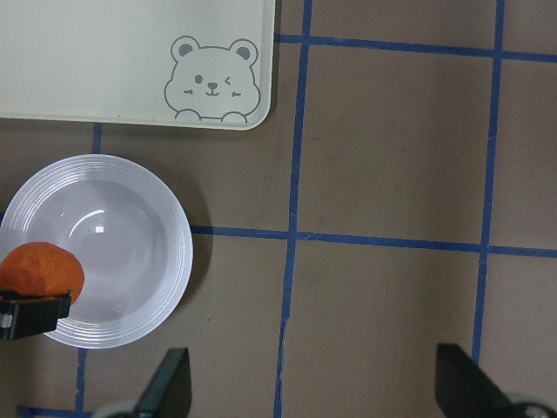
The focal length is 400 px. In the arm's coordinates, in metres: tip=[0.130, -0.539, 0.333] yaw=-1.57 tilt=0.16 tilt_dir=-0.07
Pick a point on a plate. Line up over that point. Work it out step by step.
Plate: at (99, 206)
Spot straight below the gripper: (288, 270)
Offset right in the picture ≈ -0.225 m
Offset up in the picture ≈ 0.081 m
Picture right, in the arm's axes = (cos(yaw), sin(yaw)) = (cos(-1.57), sin(-1.57)) = (0.001, -1.000)
Picture up, in the arm's axes = (-sin(yaw), cos(yaw)) = (1.000, 0.001)
Move = offset right × picture right + offset up × picture up = -0.225 × (0.001, -1.000) + 0.081 × (1.000, 0.001) = (0.081, 0.225) m
New position = tip + move = (0.130, -0.539) + (0.081, 0.225) = (0.211, -0.314) m
Length of the move = √(0.081² + 0.225²) = 0.239 m
Lined up already (within 0.02 m)? 0.239 ≥ 0.02, so no
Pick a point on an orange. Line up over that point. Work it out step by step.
Orange: at (43, 269)
Spot straight below the gripper: (288, 270)
Offset right in the picture ≈ -0.240 m
Offset up in the picture ≈ 0.015 m
Picture right, in the arm's axes = (cos(yaw), sin(yaw)) = (cos(-1.57), sin(-1.57)) = (0.001, -1.000)
Picture up, in the arm's axes = (-sin(yaw), cos(yaw)) = (1.000, 0.001)
Move = offset right × picture right + offset up × picture up = -0.240 × (0.001, -1.000) + 0.015 × (1.000, 0.001) = (0.015, 0.240) m
New position = tip + move = (0.130, -0.539) + (0.015, 0.240) = (0.145, -0.299) m
Length of the move = √(0.015² + 0.240²) = 0.240 m
Lined up already (within 0.02 m)? 0.240 ≥ 0.02, so no
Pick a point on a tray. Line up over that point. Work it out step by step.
Tray: at (171, 63)
Spot straight below the gripper: (288, 270)
Offset right in the picture ≈ -0.138 m
Offset up in the picture ≈ 0.252 m
Picture right, in the arm's axes = (cos(yaw), sin(yaw)) = (cos(-1.57), sin(-1.57)) = (0.001, -1.000)
Picture up, in the arm's axes = (-sin(yaw), cos(yaw)) = (1.000, 0.001)
Move = offset right × picture right + offset up × picture up = -0.138 × (0.001, -1.000) + 0.252 × (1.000, 0.001) = (0.252, 0.138) m
New position = tip + move = (0.130, -0.539) + (0.252, 0.138) = (0.382, -0.401) m
Length of the move = √(0.252² + 0.138²) = 0.287 m
Lined up already (within 0.02 m)? 0.287 ≥ 0.02, so no
